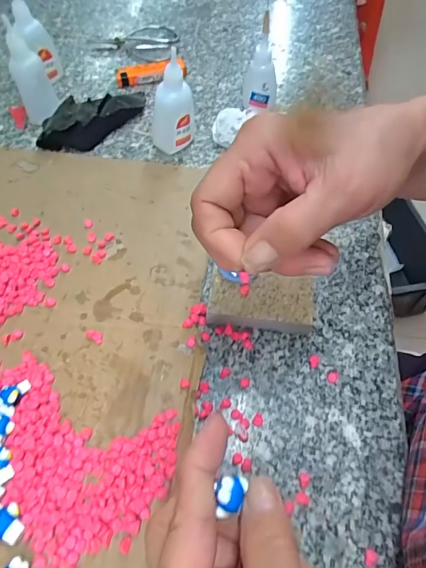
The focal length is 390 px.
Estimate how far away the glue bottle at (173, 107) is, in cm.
35.2
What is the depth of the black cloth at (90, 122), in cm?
39.7
